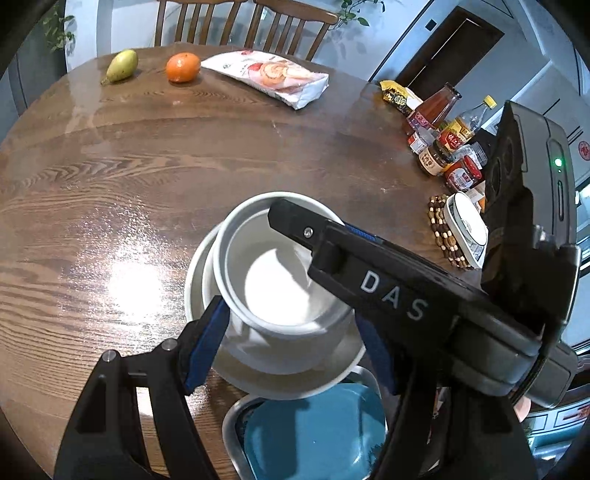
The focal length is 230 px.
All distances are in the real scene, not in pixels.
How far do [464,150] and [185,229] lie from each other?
2.160ft

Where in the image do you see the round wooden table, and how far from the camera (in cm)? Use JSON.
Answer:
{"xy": [111, 185], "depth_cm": 17.4}

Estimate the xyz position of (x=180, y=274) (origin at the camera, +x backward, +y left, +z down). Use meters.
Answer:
(-0.175, 0.100, 0.029)

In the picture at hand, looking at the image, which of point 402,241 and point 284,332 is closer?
point 284,332

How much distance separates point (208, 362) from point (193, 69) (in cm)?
38.3

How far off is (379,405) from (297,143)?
0.321m

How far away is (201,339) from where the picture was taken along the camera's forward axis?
81 mm

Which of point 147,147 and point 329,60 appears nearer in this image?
point 147,147

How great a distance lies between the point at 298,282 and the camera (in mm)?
143

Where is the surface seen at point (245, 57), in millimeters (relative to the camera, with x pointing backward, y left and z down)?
(-330, 102, -365)

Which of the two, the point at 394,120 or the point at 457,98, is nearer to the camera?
the point at 457,98

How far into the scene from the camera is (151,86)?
9.57 inches

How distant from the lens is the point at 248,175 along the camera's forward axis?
0.242 meters

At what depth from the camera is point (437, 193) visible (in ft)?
1.329

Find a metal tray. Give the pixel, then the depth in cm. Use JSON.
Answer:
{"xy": [232, 417], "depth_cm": 12.5}

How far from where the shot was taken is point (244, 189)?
232 millimetres

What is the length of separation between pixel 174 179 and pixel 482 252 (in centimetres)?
48.7

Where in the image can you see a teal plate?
[313,436]

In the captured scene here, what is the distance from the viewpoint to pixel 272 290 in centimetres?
13.6

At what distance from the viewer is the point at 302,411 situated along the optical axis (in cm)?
13.2

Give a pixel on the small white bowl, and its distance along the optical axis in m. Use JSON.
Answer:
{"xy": [280, 288], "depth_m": 0.138}

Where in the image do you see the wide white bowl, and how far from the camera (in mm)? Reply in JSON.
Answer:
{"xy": [288, 380], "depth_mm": 124}
